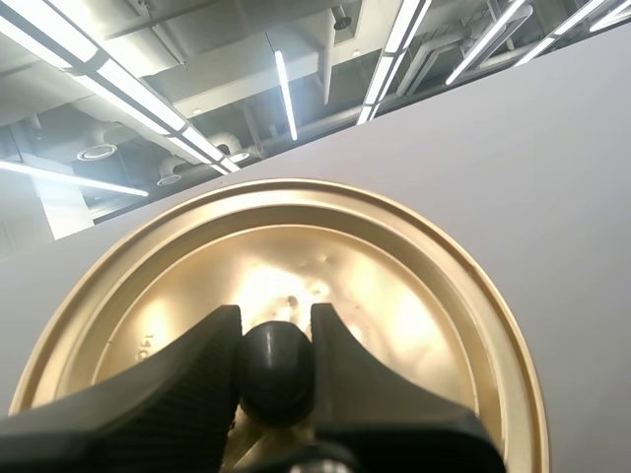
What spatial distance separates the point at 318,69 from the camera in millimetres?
4138

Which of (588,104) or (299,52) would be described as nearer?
(588,104)

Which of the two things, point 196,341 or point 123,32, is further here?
point 123,32

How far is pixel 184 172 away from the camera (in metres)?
4.25

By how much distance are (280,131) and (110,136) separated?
1785mm

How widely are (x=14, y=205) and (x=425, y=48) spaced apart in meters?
4.58

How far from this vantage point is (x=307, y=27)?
3208 millimetres

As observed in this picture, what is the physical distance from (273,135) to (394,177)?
419.7cm

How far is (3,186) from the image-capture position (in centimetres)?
347.8

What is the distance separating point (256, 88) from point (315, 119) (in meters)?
0.87

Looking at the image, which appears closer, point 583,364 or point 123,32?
point 583,364

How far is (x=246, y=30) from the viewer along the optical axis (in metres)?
2.52

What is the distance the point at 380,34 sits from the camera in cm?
398.6

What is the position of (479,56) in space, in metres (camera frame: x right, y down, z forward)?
(1.788, -2.038, 4.325)

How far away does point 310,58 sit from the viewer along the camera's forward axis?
3.82 m

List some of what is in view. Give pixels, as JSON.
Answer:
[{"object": "lid", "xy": [414, 297]}]

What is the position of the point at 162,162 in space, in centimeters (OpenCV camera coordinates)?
(-176.6, -81.3, 421.6)

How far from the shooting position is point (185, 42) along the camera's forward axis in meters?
2.40
